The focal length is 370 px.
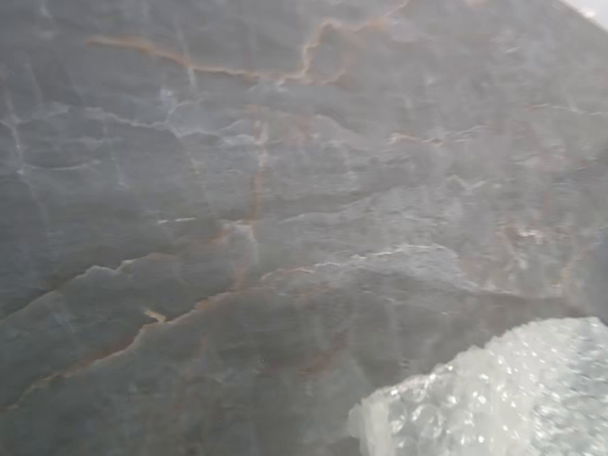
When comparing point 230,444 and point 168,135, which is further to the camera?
point 168,135

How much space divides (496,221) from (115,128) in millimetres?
175

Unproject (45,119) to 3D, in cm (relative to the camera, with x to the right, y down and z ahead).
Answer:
(-7.3, -2.9, 12.9)

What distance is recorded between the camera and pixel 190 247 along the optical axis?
13.1 centimetres

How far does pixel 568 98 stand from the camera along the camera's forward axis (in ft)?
0.854

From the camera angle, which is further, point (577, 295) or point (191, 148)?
point (577, 295)

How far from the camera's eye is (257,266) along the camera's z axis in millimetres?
136

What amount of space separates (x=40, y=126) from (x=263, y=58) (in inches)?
3.12

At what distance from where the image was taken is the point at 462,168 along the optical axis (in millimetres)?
191

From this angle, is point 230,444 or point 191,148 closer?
point 230,444

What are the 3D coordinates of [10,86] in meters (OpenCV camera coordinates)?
(-0.081, -0.037, 0.129)

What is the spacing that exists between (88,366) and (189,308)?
2.8 centimetres

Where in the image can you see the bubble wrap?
(530, 442)

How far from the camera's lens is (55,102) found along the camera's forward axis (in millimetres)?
132

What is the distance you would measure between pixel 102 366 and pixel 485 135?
0.207 m

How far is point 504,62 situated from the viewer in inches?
9.35

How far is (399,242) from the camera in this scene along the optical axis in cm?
16.2

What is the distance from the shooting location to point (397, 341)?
0.146 m
